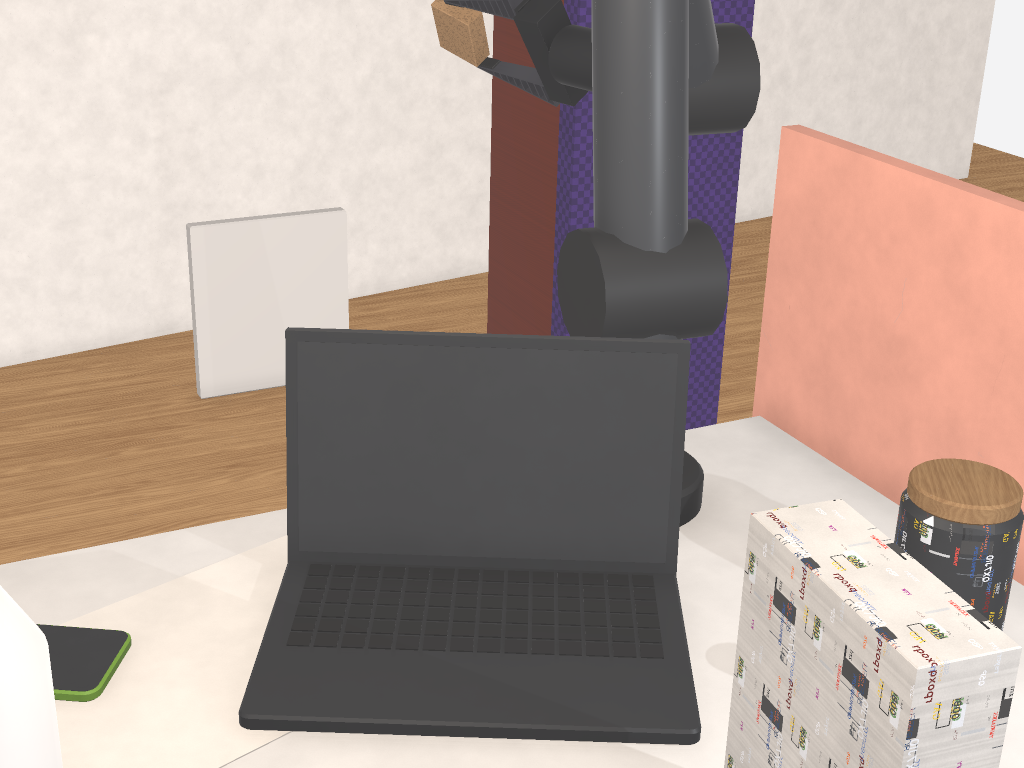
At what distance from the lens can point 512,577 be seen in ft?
3.541

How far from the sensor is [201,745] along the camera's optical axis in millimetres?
904

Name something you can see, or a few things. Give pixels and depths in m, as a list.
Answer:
- box [461,32]: 1.462 m

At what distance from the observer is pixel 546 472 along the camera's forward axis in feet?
3.523

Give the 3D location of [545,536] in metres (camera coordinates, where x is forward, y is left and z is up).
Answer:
(1.086, -0.026, -0.117)

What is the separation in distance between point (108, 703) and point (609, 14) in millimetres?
611

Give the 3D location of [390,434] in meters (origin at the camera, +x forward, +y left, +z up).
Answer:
(1.069, 0.092, -0.038)

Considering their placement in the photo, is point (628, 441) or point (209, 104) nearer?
point (628, 441)

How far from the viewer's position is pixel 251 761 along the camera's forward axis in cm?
89.2

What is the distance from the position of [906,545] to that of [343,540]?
1.370 ft

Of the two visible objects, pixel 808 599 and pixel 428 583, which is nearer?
pixel 808 599

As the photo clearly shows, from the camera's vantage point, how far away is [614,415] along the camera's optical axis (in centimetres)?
106.2

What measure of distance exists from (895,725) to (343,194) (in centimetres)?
363.3

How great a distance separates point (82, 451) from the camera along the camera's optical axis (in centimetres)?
327.8

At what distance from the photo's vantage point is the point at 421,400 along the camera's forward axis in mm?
1062

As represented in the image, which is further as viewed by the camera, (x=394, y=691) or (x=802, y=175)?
(x=802, y=175)

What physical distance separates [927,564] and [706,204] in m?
1.917

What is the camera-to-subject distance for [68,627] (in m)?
1.009
